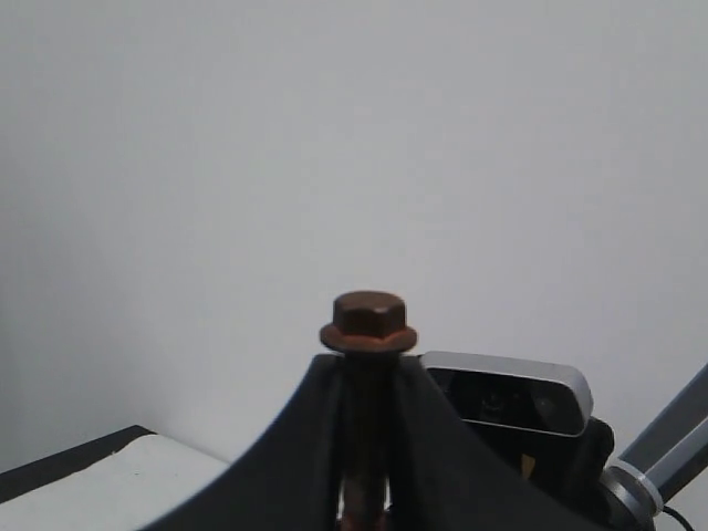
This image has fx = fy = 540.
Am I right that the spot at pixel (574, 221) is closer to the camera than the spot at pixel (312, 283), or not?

yes

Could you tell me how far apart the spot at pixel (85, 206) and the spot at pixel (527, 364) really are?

30.3 inches

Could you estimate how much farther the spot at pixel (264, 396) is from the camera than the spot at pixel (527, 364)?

20.6 inches

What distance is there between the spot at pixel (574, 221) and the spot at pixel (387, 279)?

8.8 inches

